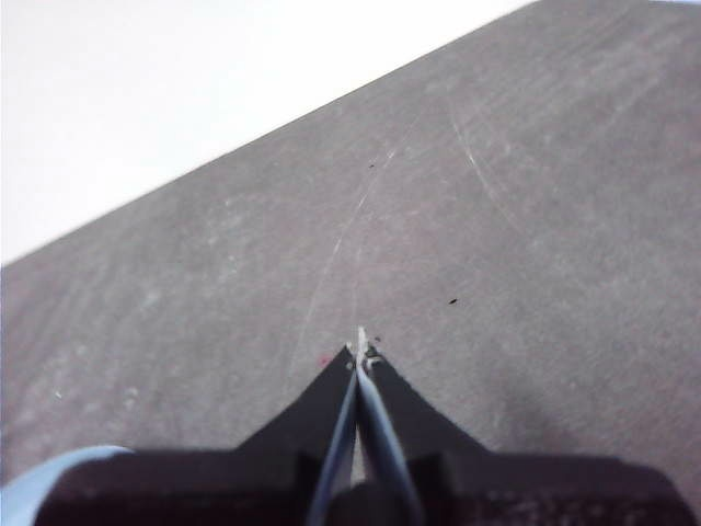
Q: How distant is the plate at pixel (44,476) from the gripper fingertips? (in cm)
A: 27.3 centimeters.
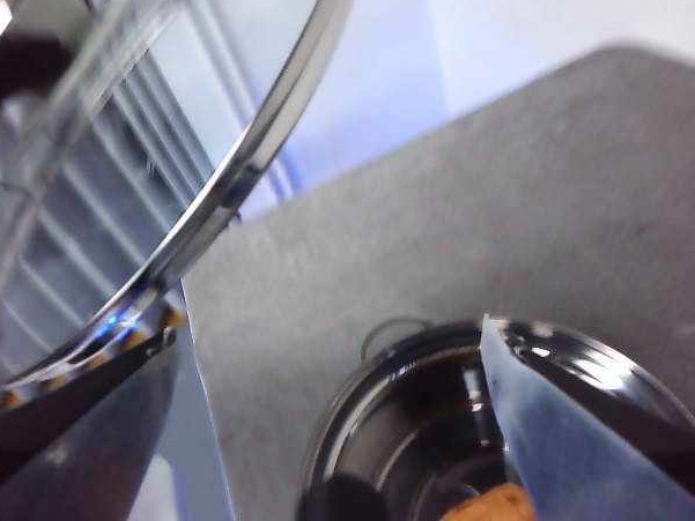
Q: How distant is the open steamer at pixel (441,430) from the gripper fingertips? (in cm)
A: 32.3 centimeters.
